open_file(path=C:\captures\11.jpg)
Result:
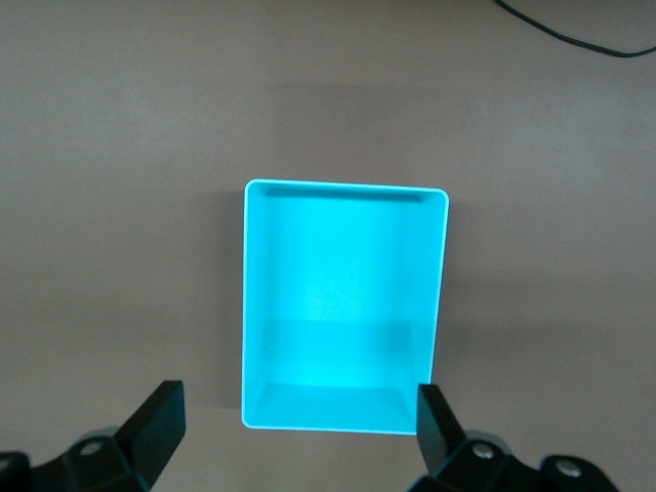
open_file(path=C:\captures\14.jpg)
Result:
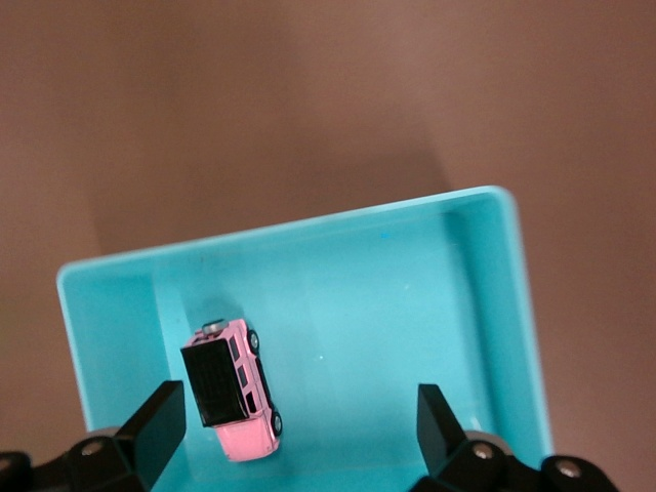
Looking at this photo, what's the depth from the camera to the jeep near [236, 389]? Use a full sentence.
The distance between the lens and the jeep near [236, 389] is 30.4 cm.

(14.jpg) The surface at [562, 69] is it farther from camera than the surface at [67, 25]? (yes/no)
no

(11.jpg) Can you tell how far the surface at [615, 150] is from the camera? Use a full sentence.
The surface at [615, 150] sits 51.4 cm from the camera.

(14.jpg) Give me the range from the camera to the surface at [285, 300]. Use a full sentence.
Judging by eye, the surface at [285, 300] is 33.8 cm from the camera.

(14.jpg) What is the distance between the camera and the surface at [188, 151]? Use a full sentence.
The surface at [188, 151] sits 34.6 cm from the camera.

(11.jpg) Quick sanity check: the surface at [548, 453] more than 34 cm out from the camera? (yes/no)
yes

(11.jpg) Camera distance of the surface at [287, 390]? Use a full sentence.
The distance between the lens and the surface at [287, 390] is 54.8 cm.

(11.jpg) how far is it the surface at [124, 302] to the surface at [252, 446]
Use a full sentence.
The Euclidean distance from the surface at [124, 302] to the surface at [252, 446] measures 28.0 cm.

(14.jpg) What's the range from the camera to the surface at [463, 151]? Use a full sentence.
The z-distance from the camera to the surface at [463, 151] is 31.6 cm.

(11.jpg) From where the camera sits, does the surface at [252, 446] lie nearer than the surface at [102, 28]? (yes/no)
no

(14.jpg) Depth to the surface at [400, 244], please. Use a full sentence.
Relative to the camera, the surface at [400, 244] sits at a depth of 32.2 cm.

